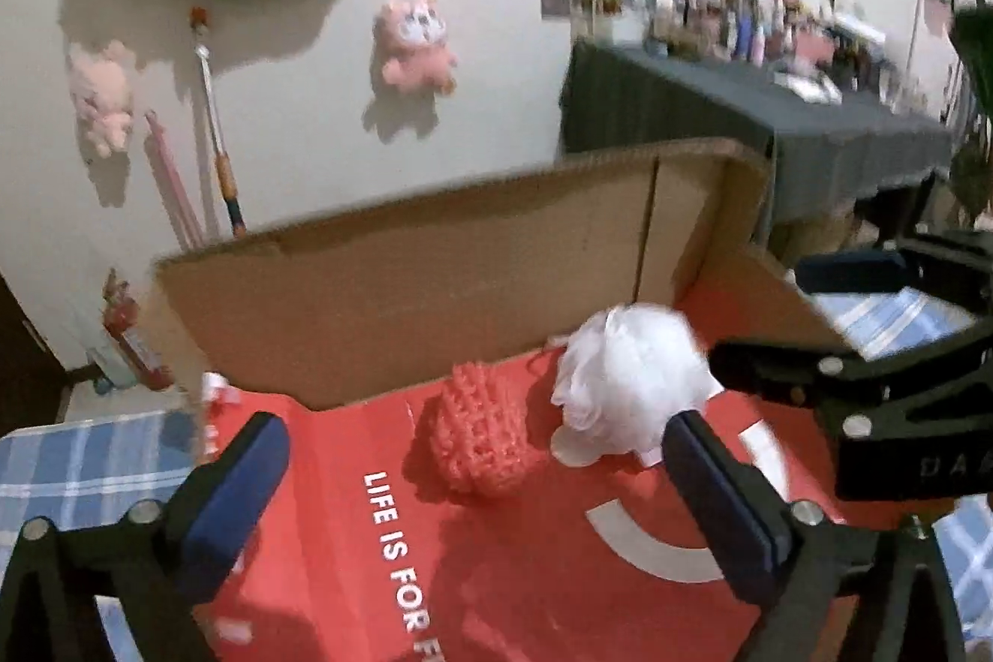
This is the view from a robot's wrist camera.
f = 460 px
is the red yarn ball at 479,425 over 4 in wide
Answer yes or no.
No.
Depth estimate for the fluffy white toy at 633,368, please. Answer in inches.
About 8.7 in.
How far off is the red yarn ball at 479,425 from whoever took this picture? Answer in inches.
The depth is 8.3 in.
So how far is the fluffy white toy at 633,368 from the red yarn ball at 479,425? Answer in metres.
It's about 0.083 m.
